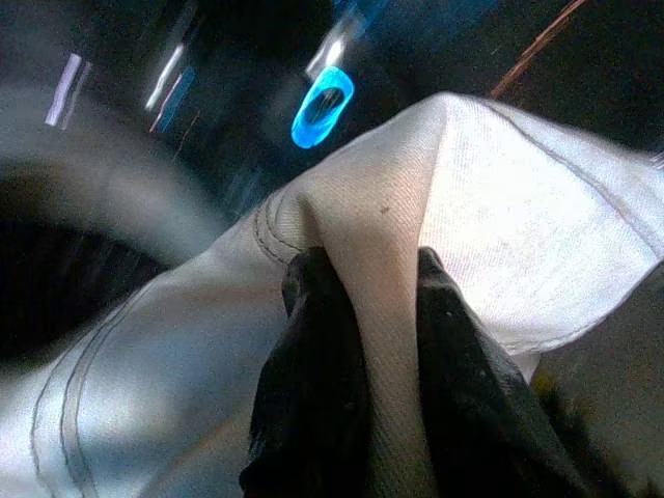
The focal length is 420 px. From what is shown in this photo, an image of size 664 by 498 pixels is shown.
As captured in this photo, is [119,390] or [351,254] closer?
[351,254]

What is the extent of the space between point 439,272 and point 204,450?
0.227ft

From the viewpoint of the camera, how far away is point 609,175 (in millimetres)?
106

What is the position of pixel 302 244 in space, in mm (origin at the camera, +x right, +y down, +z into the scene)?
(-6, 0, 90)

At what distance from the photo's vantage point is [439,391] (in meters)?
0.060

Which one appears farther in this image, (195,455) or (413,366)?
(195,455)

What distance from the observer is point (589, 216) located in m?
0.108

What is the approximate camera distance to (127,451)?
0.113 meters

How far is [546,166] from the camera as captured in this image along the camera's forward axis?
0.342 ft

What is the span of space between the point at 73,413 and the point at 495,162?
14.1cm

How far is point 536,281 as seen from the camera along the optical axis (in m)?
0.108

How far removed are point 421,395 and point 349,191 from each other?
0.036m

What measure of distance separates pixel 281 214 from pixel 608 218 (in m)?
0.084

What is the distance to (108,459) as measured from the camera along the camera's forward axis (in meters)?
0.116

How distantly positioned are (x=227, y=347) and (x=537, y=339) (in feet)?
0.277

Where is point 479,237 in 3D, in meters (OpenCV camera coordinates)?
(0.036, -0.001, 0.101)

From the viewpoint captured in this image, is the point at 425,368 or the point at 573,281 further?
the point at 573,281

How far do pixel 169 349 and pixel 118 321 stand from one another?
0.095 ft

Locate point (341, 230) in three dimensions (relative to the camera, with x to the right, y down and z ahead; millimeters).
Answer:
(2, -2, 70)

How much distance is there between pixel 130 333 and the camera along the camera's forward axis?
12.5cm

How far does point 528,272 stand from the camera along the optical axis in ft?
0.348
